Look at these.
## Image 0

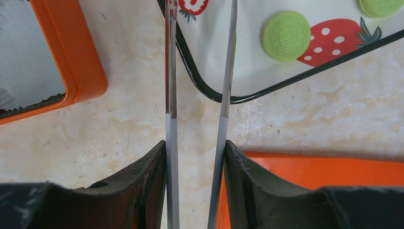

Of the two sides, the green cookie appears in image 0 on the right.
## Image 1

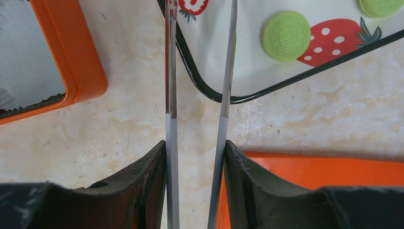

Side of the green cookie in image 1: right.
